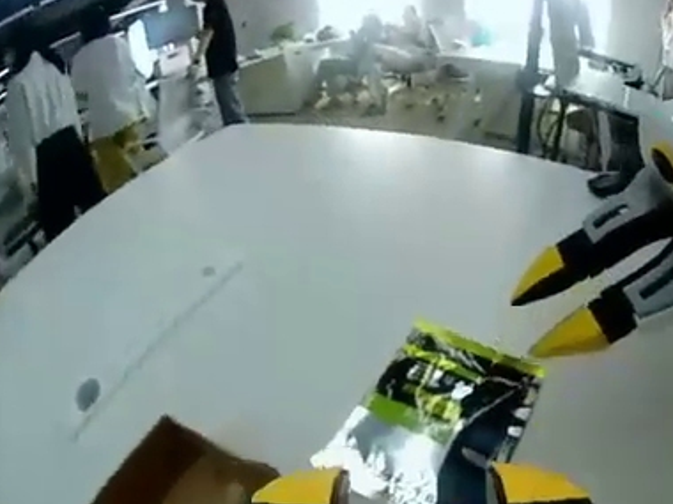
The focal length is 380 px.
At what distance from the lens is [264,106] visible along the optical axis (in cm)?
392.4

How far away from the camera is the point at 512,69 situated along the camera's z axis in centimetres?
163.5

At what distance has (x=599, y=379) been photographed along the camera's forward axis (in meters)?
0.234

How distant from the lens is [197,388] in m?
0.310

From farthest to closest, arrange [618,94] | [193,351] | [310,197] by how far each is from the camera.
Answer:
[618,94] → [310,197] → [193,351]

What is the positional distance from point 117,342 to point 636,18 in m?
3.162

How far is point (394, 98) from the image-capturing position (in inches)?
144.44

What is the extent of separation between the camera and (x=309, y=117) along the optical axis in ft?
12.328

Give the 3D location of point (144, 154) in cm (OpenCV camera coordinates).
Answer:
(-140.5, -72.1, 237.8)

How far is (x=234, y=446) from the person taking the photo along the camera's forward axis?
25.8cm

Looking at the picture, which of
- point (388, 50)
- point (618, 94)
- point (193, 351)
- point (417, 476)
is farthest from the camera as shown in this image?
point (388, 50)

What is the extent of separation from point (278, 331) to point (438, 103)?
3.587 metres

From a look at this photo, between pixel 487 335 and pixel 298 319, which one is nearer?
pixel 487 335

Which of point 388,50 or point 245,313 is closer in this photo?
point 245,313

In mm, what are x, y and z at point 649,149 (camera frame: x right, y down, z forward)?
(148, -59, 132)

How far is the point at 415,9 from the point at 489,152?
11.908 ft

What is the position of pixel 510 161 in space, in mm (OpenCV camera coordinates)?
(285, -161, 570)

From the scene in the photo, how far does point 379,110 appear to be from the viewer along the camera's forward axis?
142.12 inches

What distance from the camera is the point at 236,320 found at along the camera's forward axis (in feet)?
1.215

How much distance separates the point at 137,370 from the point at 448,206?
425mm

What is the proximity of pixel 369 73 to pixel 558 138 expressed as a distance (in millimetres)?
2349

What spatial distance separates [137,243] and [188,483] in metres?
0.449

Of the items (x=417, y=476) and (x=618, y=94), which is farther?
(x=618, y=94)
